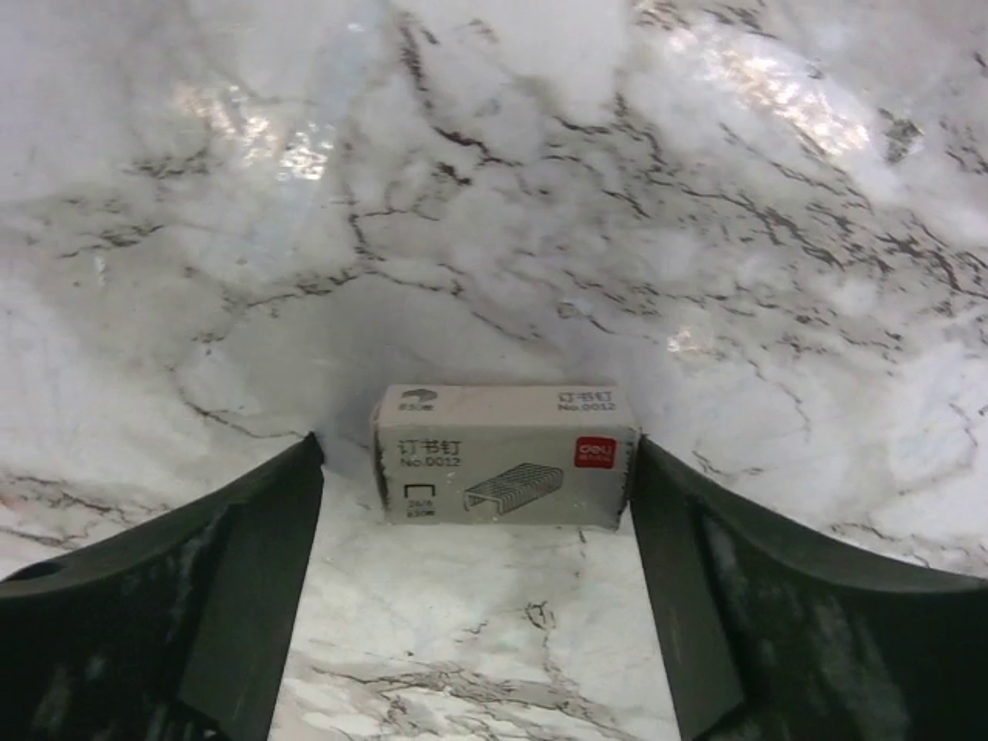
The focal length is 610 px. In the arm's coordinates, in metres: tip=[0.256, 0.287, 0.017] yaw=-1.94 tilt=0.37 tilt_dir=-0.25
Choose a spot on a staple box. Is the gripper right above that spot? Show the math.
Staple box: at (465, 454)
Where the gripper would land: (473, 453)
Offset right in the picture ≈ 0.000 m
Offset up in the picture ≈ 0.011 m
Picture right, in the arm's axes = (cos(yaw), sin(yaw)) = (cos(-1.94), sin(-1.94)) = (-0.361, -0.933)
Picture up, in the arm's axes = (-sin(yaw), cos(yaw)) = (0.933, -0.361)
Move = offset right × picture right + offset up × picture up = 0.000 × (-0.361, -0.933) + 0.011 × (0.933, -0.361) = (0.010, -0.004) m
Target = tip + move = (0.256, 0.287) + (0.010, -0.004) = (0.266, 0.283) m
Distance to move = √(0.010² + (-0.004)²) = 0.011 m
Lined up (within 0.02 m)? 0.011 < 0.02, so yes
